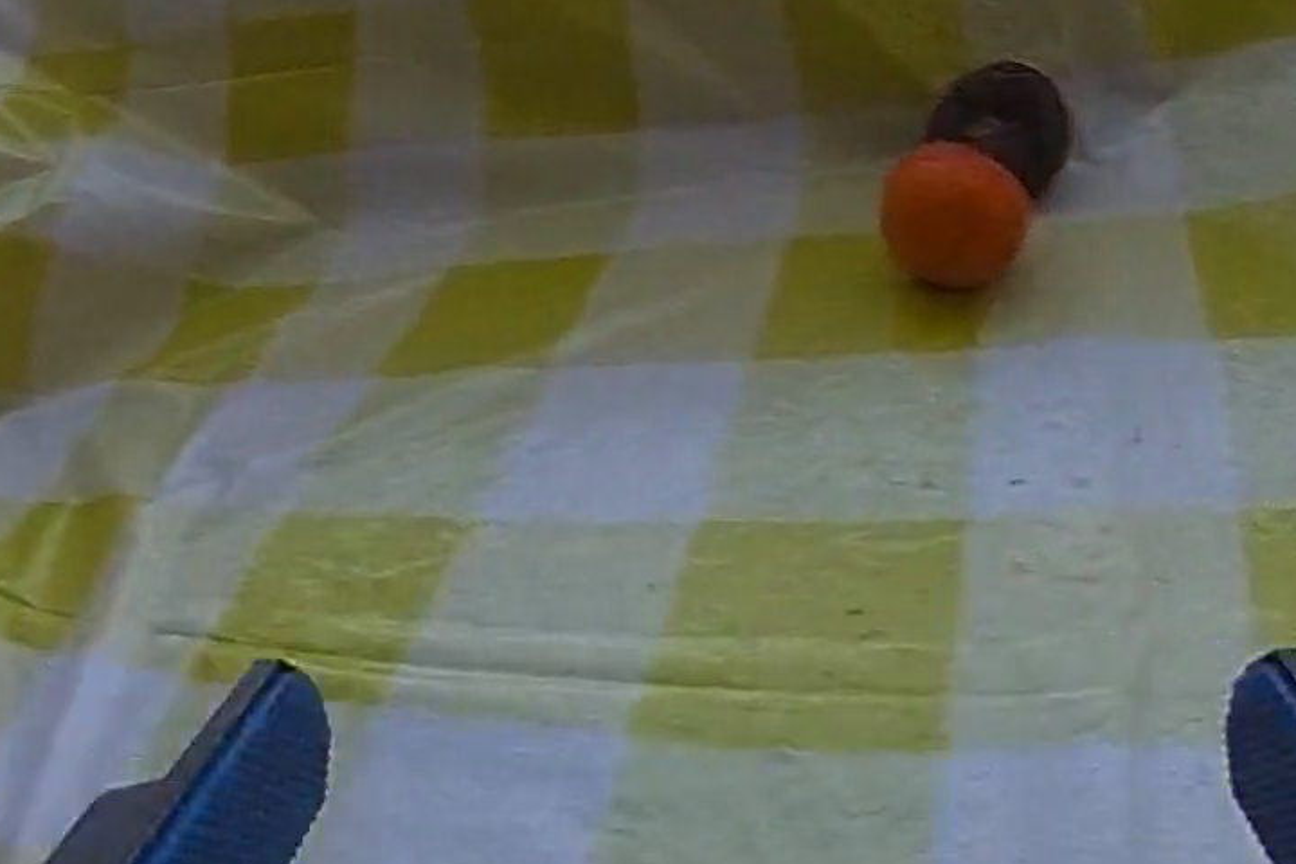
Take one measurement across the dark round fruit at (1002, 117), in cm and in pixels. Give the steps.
Real size ≈ 4.1 cm
Opposite edges: (946, 86), (1070, 154)
Apparent size = sqrt((1070 - 946)^2 + (154 - 86)^2) = 141 px
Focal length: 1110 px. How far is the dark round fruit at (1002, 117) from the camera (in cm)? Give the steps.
Depth = focal length * real size / apparent size = 1110 * 4.1 / 141 = 32.3 cm
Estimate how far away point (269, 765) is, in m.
0.092
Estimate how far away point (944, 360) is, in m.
0.264
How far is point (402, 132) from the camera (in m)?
0.379
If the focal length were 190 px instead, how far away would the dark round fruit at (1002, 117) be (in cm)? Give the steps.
Depth = focal length * real size / apparent size = 190 * 4.1 / 141 = 5.5 cm
